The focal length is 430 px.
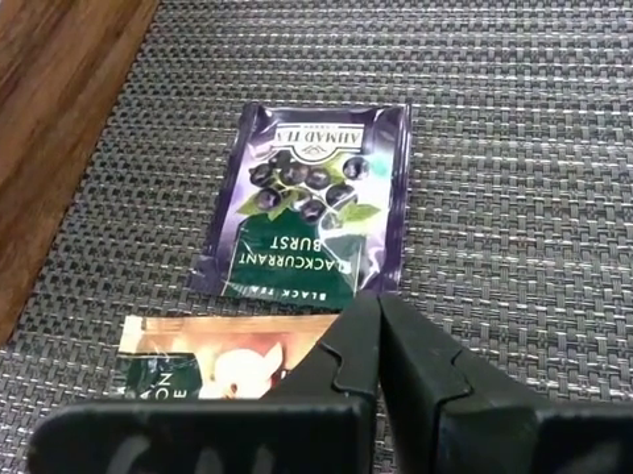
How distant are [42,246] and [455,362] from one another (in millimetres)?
153

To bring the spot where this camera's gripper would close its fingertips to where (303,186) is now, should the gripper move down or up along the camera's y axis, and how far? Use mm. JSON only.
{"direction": "up", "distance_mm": 37}

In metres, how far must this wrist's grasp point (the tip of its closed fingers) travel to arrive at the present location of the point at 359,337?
0.03

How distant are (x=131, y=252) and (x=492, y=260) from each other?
0.12m

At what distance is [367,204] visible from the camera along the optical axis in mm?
139

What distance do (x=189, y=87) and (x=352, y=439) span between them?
0.576 feet

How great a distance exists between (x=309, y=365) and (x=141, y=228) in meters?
0.11

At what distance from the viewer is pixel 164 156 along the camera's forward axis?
168 millimetres

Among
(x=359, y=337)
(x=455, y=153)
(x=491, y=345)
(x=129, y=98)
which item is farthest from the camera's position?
(x=129, y=98)

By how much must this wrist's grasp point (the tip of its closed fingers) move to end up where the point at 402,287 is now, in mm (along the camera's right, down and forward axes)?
(9, -5, 19)

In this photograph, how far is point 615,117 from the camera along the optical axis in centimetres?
13.6

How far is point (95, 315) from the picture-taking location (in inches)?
5.71

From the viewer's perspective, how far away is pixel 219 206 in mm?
152

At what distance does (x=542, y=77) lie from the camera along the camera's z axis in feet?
0.49

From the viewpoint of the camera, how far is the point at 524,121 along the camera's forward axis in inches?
5.60

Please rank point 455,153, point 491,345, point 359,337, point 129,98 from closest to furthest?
point 359,337
point 491,345
point 455,153
point 129,98

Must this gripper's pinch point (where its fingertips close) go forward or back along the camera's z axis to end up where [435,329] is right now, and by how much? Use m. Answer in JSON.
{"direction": "back", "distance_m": 0.029}

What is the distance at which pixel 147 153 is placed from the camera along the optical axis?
0.17m

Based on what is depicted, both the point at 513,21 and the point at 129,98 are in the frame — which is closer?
the point at 513,21

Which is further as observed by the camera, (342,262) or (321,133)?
(321,133)

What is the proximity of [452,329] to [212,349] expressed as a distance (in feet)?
0.23

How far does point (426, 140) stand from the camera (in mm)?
147

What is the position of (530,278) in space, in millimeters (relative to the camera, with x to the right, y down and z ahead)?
(63, 12, 121)

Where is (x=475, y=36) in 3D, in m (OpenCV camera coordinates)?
(0.062, -0.078, 0.162)

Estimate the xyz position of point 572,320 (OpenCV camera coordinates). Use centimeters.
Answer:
(7.1, 2.3, 11.3)

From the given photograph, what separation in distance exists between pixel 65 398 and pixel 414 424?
4.59 inches

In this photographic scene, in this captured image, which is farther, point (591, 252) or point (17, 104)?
point (17, 104)
